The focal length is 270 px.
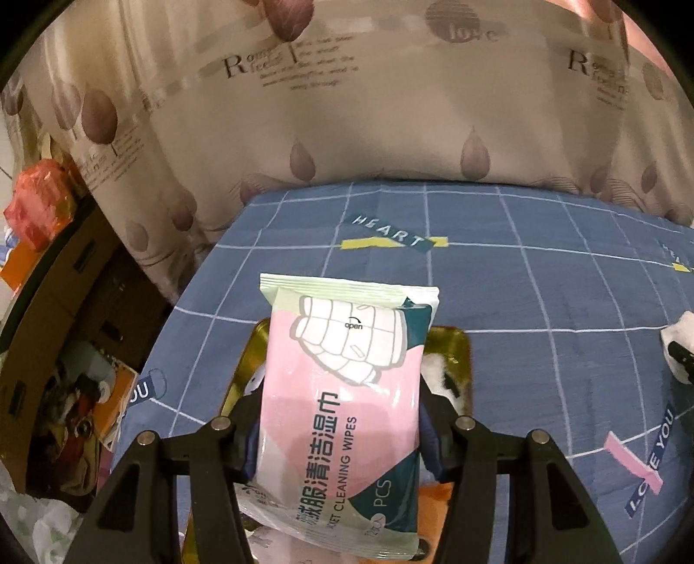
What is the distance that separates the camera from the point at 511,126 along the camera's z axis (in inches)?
10.88

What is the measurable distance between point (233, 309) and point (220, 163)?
1.020ft

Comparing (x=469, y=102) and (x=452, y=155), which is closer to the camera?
(x=469, y=102)

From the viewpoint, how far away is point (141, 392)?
238mm

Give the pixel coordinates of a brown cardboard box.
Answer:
(52,278)

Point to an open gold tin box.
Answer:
(456, 347)

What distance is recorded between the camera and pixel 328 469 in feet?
0.24

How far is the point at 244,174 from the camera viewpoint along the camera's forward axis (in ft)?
1.49

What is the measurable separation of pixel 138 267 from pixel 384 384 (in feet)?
2.76

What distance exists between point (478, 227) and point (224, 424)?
34.8 centimetres

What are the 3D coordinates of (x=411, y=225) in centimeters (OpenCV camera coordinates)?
(9.2, -9.7, 33.5)

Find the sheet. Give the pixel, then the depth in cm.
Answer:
(542, 282), 23.7 cm

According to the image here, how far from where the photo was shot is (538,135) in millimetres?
270

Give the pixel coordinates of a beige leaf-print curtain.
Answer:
(347, 109)

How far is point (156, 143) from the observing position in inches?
15.51

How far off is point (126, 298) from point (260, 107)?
650mm

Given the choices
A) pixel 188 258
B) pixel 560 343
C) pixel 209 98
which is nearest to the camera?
pixel 560 343

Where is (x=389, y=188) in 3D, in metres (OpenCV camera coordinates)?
(0.076, -0.178, 0.400)

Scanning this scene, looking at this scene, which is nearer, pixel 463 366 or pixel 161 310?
pixel 463 366

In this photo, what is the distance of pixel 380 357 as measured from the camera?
9.4 centimetres

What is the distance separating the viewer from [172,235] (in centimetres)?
55.1
